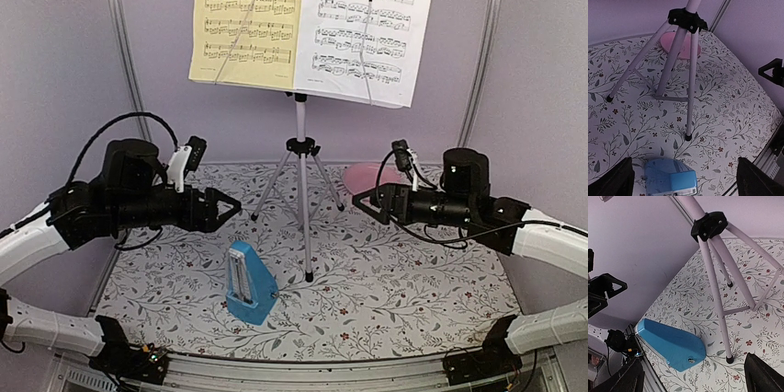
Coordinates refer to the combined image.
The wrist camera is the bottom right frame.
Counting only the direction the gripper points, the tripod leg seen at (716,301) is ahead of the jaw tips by 0.153 m.
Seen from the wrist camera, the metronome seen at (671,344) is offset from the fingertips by 0.051 m to the left.
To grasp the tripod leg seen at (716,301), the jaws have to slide right.
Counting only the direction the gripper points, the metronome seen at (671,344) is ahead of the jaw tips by 0.178 m.
